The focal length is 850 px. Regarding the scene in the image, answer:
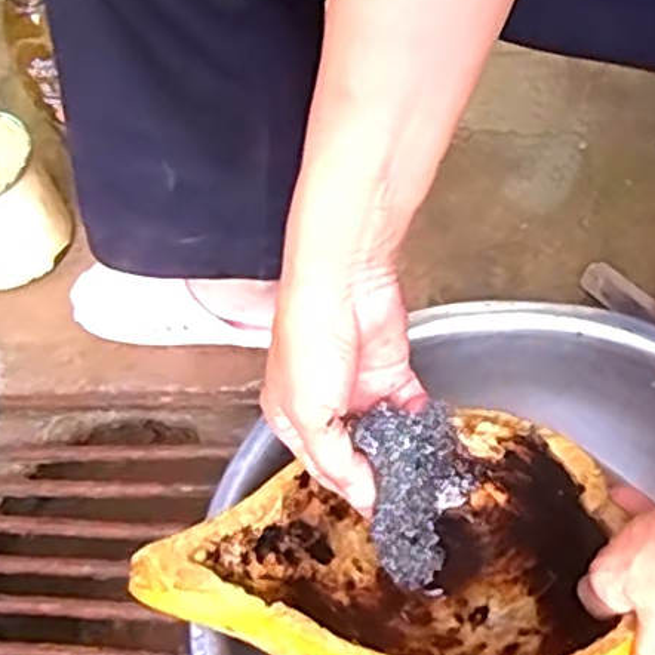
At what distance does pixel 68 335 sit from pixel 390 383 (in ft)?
1.178

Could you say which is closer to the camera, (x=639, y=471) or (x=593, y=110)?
(x=639, y=471)

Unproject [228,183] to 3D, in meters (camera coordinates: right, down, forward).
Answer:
(-0.059, -0.089, 0.527)

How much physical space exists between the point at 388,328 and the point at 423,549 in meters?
0.116

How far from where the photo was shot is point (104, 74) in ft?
1.566

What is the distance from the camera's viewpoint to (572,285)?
67.9 centimetres

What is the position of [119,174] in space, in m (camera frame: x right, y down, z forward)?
(-0.126, -0.094, 0.528)

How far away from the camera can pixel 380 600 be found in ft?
1.614

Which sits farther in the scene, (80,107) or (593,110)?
(593,110)

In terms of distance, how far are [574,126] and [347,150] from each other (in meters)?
0.482

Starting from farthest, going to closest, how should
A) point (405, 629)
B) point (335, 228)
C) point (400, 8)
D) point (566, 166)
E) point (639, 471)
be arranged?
point (566, 166)
point (639, 471)
point (405, 629)
point (335, 228)
point (400, 8)

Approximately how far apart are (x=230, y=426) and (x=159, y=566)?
0.831 feet

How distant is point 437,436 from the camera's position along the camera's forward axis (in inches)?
16.36

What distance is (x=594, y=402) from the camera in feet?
1.809

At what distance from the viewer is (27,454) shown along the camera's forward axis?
2.203 feet

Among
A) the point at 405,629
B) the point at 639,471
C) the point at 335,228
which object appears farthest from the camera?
the point at 639,471

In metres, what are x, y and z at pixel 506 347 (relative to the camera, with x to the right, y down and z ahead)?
(0.119, 0.013, 0.559)

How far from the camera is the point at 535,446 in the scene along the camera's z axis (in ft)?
1.618

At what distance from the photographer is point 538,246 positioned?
709mm

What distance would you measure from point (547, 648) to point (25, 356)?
1.546ft

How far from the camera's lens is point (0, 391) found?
0.693 meters

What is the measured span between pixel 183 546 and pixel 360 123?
0.227 metres
